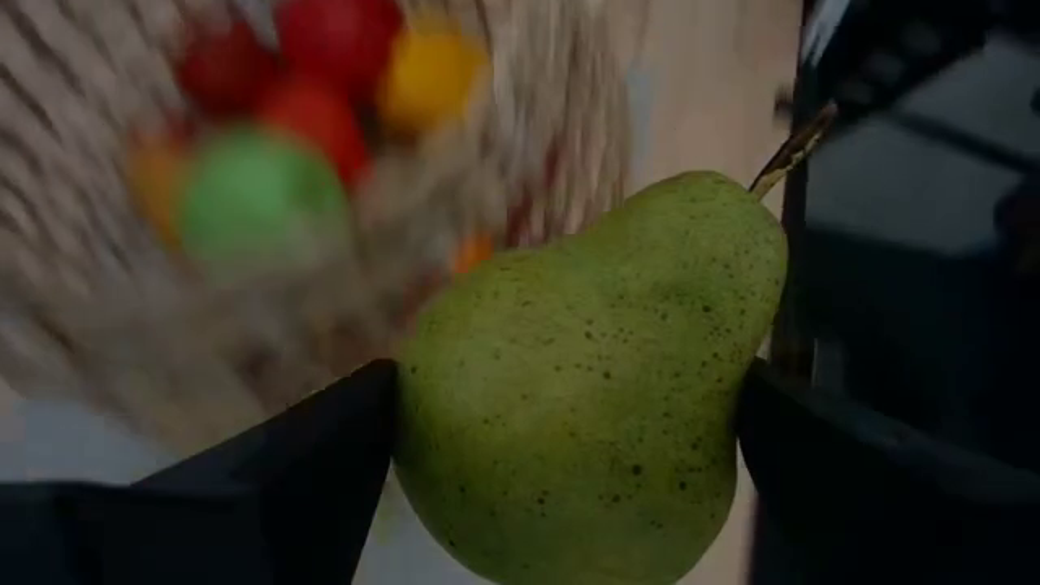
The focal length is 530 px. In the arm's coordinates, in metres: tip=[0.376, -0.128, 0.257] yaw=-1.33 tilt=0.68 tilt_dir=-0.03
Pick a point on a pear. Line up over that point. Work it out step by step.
Pear: pixel (584, 377)
Spot straight below the gripper: (572, 389)
Offset right in the image ~ -0.005 m (as if seen from straight overhead; perspective puts the point's pixel right of the landing spot)
Offset up in the image ~ -0.001 m
Image right, in the arm's axes = (cos(yaw), sin(yaw)) = (cos(-1.33), sin(-1.33)) = (0.238, -0.971)
Image up, in the arm's axes = (-sin(yaw), cos(yaw)) = (0.971, 0.238)
Move = offset right * image right + offset up * image up = -0.005 * (0.238, -0.971) + (-0.001) * (0.971, 0.238) = (-0.002, 0.005) m
New position = tip + move = (0.376, -0.128) + (-0.002, 0.005) = (0.374, -0.123) m
Distance to move = sqrt((-0.002)**2 + 0.005**2) = 0.005 m
Lined up before the move (within 0.02 m)? 0.005 < 0.02, so yes
